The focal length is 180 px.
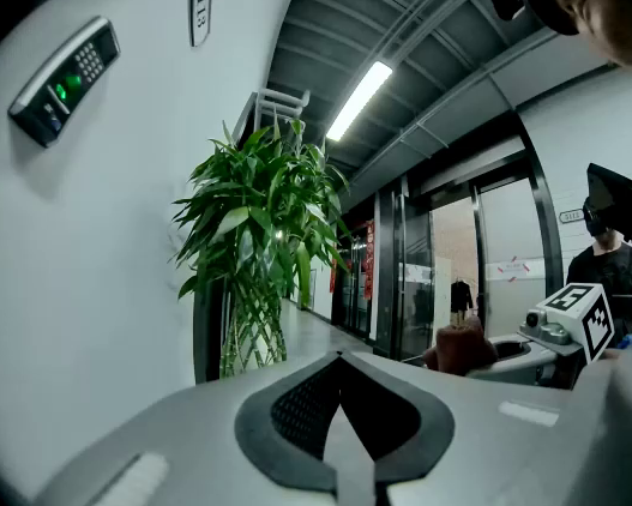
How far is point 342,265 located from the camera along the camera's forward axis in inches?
23.86

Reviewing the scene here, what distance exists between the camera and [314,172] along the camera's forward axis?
0.625 meters

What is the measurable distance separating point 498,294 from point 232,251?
2.627 meters

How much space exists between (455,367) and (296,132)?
814 mm

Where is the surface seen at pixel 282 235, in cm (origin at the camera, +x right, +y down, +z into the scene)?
(-10.0, -5.2, 54.2)

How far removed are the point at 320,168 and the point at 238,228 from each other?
1.222 ft

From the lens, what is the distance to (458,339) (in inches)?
4.91

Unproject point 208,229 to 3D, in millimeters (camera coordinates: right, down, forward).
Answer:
(-330, -73, 522)

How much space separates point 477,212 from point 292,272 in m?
2.645

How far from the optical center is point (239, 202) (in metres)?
0.559

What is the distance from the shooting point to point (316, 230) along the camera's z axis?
56.3 cm

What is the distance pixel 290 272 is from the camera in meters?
0.525

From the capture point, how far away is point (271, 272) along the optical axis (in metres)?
0.487

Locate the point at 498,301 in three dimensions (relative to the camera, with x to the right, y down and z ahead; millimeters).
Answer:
(2143, 556, 1472)

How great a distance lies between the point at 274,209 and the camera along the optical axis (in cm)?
61.4

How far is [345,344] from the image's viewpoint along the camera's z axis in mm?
3218

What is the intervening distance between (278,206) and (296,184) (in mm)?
129
